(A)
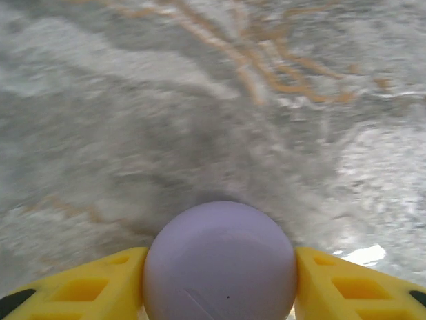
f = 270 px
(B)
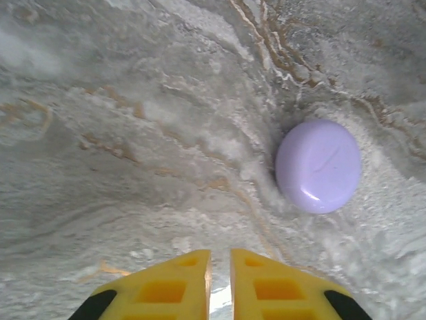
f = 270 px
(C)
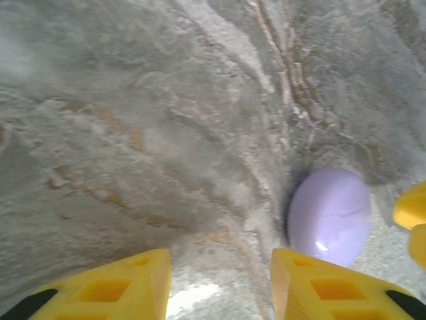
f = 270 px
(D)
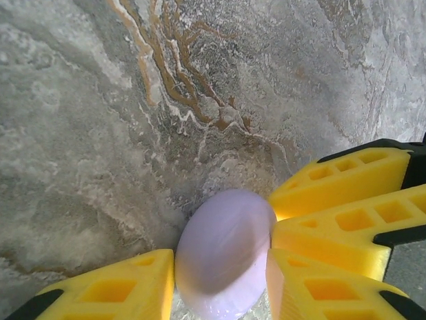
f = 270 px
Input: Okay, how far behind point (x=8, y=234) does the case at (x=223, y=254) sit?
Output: Roughly 2.2 cm
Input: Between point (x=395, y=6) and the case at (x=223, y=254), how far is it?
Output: Roughly 27.5 cm
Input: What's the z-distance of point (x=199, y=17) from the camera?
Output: Roughly 9.3 cm
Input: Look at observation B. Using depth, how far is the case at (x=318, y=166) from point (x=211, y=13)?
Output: Roughly 9.1 cm
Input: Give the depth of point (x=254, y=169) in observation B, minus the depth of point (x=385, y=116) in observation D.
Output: -12.9 cm
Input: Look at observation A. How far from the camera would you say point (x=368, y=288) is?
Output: Roughly 6.6 cm
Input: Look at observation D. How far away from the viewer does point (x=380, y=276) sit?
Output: Roughly 7.2 cm
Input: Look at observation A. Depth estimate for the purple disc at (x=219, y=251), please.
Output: Roughly 7.4 cm
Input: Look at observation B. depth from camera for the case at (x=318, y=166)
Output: Roughly 13.1 cm
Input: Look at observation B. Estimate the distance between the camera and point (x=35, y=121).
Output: Roughly 10.6 cm
